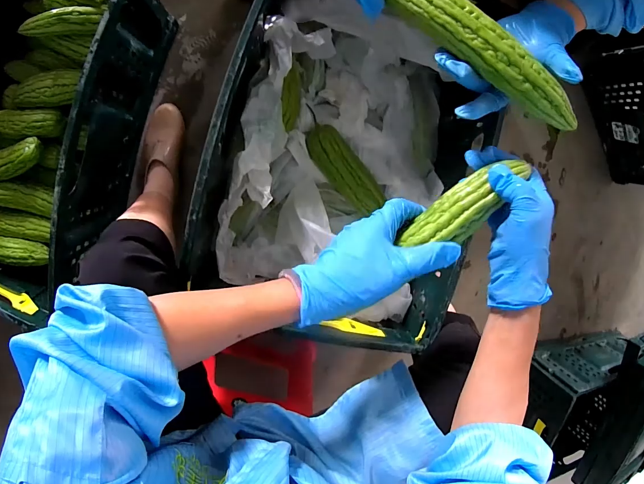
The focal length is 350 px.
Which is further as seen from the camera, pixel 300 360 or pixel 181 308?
pixel 300 360

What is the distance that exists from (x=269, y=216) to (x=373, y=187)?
0.202 m

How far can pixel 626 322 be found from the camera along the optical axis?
3.374 ft

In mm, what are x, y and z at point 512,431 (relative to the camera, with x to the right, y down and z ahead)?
(189, 196, 281)

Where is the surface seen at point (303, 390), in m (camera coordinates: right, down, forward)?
(-0.041, 0.302, 0.673)

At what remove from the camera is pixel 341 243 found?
0.317 m

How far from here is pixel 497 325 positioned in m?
0.309

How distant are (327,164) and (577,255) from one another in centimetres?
85.9

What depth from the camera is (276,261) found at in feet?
2.141

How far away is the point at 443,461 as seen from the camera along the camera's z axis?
0.291m

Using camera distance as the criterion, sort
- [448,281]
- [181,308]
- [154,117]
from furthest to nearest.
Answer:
[154,117], [448,281], [181,308]

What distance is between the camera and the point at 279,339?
68.6cm

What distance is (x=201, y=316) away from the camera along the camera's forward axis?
264 mm

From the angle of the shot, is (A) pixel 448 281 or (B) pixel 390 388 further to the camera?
(A) pixel 448 281

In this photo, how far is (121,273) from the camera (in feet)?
0.945

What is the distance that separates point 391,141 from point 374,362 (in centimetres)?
53.2

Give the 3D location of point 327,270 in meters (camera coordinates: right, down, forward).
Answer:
(0.004, 0.025, 0.303)

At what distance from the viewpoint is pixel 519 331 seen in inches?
11.23

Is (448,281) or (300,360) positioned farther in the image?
(300,360)

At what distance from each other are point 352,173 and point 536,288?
15.64 inches

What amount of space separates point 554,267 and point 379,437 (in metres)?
0.811

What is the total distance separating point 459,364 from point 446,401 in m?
0.060

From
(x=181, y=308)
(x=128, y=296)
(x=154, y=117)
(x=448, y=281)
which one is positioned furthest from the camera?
(x=154, y=117)
